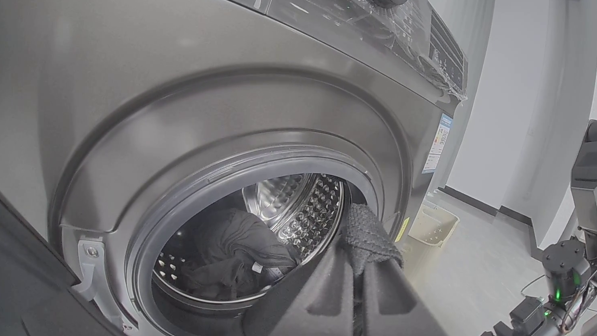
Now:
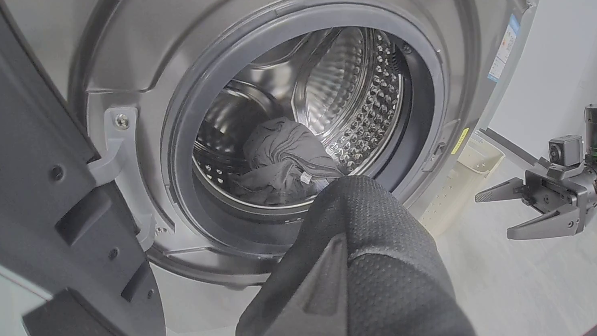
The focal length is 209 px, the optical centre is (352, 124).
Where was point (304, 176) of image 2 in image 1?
[255, 266]
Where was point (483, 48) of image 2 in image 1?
[414, 152]
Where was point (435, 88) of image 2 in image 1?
[368, 200]
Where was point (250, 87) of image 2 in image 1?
hidden
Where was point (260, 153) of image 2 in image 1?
[211, 244]
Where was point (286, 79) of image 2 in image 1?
hidden
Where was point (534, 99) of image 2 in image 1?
[486, 155]
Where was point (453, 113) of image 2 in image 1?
[391, 209]
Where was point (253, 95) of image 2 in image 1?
hidden
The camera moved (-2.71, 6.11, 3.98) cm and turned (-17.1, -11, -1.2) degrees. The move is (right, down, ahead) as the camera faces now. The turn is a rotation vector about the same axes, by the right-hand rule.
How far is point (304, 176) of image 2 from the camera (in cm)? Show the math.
Match in image 1: (255, 266)
Lens distortion: too large to triangulate
Depth by eye ≈ 43.6 cm
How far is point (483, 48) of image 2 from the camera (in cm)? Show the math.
Match in image 1: (414, 152)
Lens distortion: too large to triangulate
Depth by eye ≈ 25.0 cm
